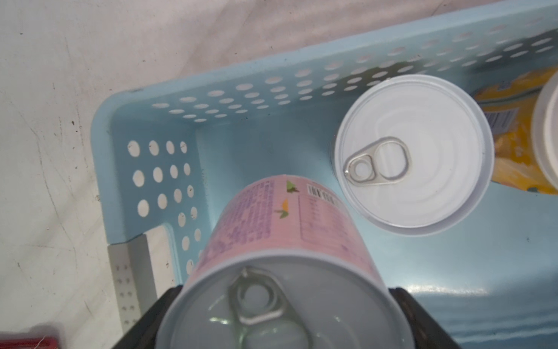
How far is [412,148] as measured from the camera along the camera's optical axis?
12.6 centimetres

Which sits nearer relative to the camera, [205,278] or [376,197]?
[205,278]

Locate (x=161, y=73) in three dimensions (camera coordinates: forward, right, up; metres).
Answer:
(0.202, -0.093, 0.076)

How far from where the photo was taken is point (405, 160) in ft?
0.417

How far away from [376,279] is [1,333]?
1.125ft

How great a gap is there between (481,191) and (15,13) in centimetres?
35.9

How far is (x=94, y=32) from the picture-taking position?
207mm

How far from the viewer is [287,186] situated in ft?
0.362

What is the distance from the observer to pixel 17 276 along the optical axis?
239 mm

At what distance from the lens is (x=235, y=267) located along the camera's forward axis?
2.71 inches

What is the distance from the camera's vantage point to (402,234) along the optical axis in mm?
130

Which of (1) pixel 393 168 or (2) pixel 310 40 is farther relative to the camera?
(2) pixel 310 40

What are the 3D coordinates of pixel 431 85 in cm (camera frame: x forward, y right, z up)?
(11.8, 7.4, 4.0)

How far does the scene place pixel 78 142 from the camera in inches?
8.59

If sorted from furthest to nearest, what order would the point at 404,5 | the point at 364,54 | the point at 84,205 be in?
1. the point at 84,205
2. the point at 404,5
3. the point at 364,54

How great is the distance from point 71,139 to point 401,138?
0.254 metres

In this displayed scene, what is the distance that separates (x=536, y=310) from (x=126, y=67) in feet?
1.155

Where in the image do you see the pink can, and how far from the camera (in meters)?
[277, 234], 0.076 meters
